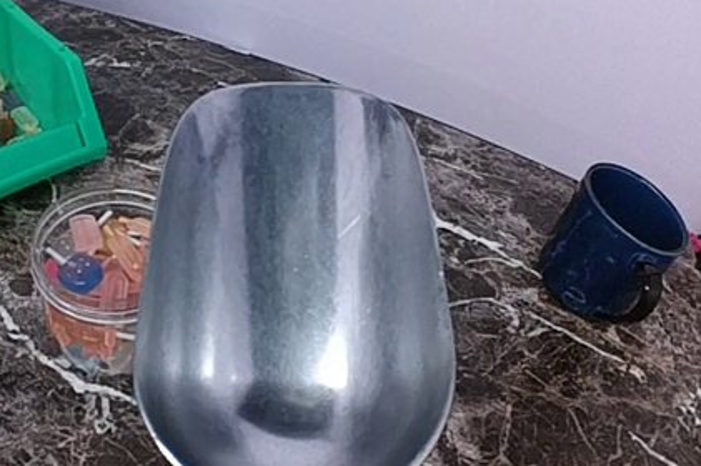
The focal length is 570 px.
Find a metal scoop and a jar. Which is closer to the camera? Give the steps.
Metal scoop: at (295, 365), depth ≈ 9.6 cm
Jar: at (92, 237), depth ≈ 28.3 cm
Depths: 9.6 < 28.3
Closer: metal scoop
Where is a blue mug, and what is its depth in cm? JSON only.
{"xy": [616, 237], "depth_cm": 32.6}
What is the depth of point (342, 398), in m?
0.094
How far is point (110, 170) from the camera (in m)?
0.388
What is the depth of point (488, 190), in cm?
46.3
